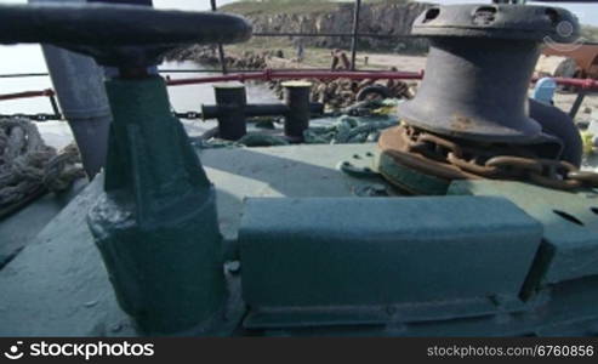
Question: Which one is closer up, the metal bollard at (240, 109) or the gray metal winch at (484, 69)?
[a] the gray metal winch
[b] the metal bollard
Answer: [a]

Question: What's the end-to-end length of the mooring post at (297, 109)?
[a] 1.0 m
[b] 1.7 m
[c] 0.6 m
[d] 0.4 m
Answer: [d]

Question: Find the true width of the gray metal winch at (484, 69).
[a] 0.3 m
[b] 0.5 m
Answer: [b]

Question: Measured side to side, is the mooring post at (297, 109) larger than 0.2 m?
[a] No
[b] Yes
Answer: [a]

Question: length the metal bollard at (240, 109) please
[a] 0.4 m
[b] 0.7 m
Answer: [b]

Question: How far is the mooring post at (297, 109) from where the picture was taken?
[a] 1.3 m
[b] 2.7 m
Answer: [b]

